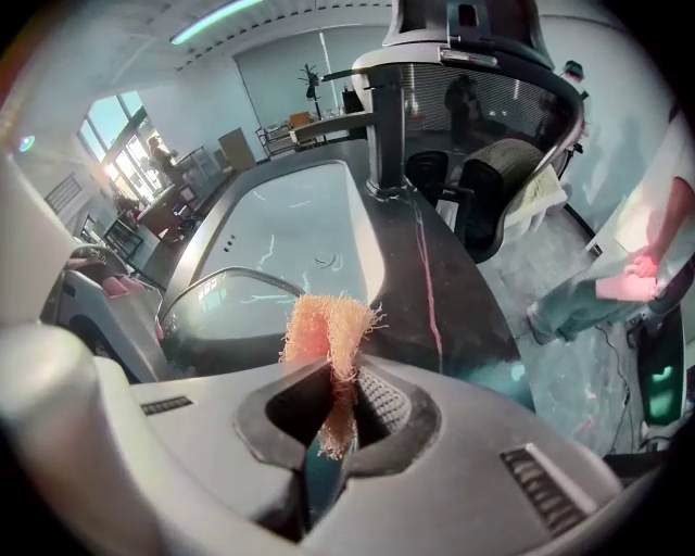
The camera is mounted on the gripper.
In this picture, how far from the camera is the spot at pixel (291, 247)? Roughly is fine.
about 41 cm

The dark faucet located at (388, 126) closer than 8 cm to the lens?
no

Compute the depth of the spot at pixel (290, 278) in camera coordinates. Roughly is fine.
about 37 cm

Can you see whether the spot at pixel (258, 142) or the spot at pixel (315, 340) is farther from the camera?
the spot at pixel (258, 142)

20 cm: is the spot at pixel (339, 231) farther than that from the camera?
yes

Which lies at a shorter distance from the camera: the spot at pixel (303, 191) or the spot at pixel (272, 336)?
the spot at pixel (272, 336)

